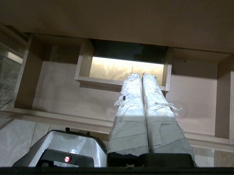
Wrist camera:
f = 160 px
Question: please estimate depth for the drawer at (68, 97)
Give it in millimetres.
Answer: 792

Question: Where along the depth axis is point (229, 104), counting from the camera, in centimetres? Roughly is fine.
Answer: 60

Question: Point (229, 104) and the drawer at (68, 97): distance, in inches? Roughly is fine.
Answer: 28

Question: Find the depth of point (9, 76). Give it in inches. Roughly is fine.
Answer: 32

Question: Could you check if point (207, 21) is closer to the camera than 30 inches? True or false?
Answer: true

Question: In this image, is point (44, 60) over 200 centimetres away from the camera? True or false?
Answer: false

